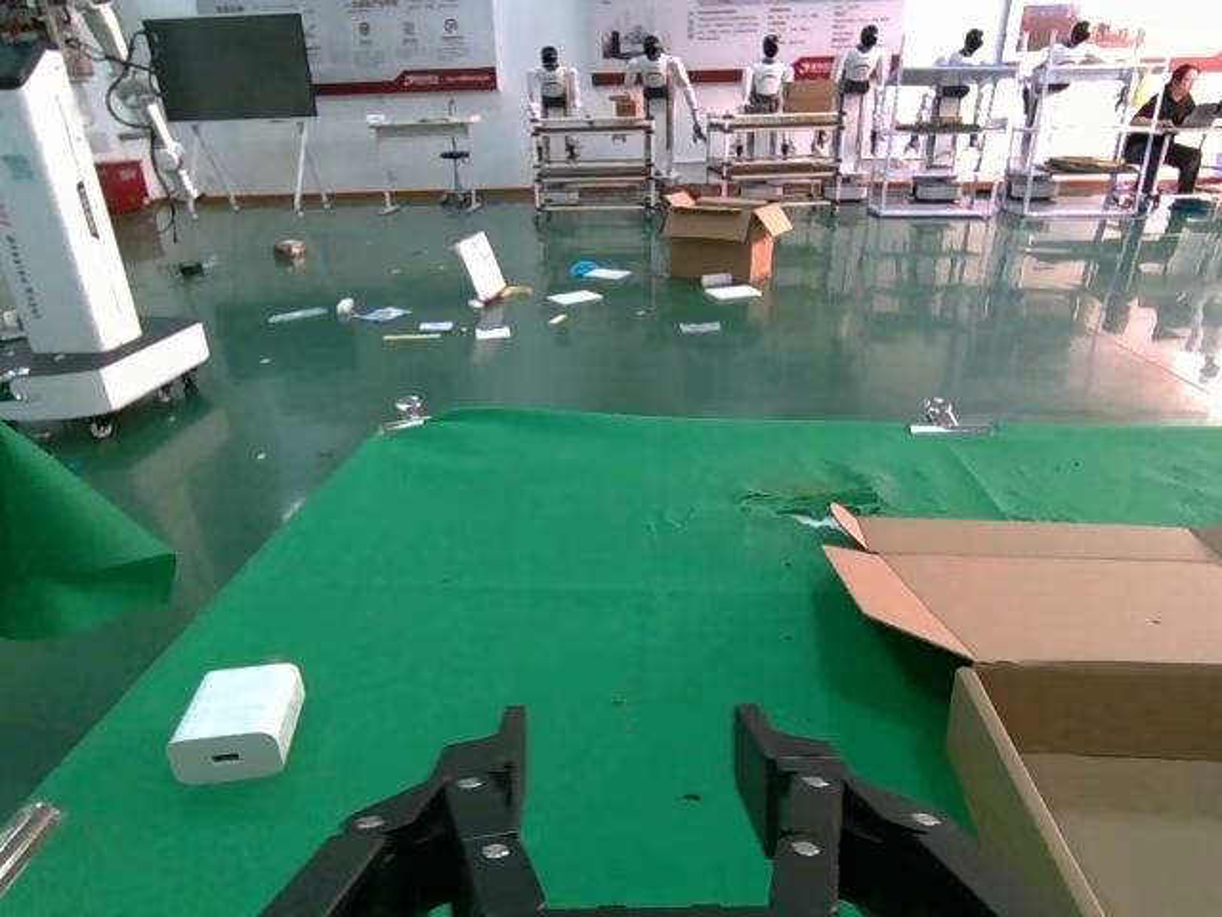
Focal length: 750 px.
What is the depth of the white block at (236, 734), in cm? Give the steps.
Physical span ~ 6.4 cm
Opposite edges: (229, 670), (242, 780)
Span in the image = sqrt((242 - 229)**2 + (780 - 670)**2) = 111 px
Distance = focal length * physical span / span in the image = 750 * 6.4 / 111 = 43.2 cm
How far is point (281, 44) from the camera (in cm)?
510.3
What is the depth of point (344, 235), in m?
5.04
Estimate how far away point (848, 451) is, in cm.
77.5
